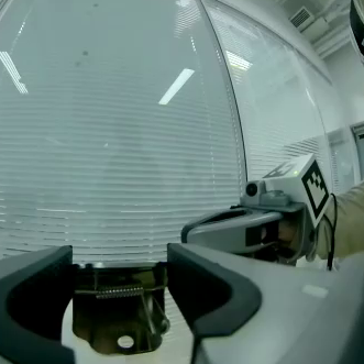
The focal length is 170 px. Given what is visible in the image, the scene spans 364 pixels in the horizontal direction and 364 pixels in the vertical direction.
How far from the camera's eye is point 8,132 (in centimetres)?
32.0

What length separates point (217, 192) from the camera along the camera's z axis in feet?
2.101

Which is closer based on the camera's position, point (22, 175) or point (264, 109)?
point (22, 175)

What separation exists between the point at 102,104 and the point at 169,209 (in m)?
0.419

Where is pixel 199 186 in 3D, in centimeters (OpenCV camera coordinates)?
(6.2, 1.6, 60.6)

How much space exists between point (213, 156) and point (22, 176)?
0.668m

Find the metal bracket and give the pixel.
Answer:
(122, 317)

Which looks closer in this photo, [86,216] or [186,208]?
[86,216]

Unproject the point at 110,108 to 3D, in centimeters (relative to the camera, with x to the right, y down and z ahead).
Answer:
(-22.8, -25.1, 48.6)

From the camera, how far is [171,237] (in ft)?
1.778

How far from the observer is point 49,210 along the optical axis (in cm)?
37.6

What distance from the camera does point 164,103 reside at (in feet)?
1.905

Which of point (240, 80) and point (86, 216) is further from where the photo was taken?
point (240, 80)

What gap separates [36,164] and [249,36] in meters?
1.513

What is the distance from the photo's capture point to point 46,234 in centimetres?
36.5

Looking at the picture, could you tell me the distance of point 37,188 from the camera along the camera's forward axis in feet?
1.195

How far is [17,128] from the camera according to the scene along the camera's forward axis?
33.6 centimetres

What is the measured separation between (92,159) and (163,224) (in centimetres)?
30.4
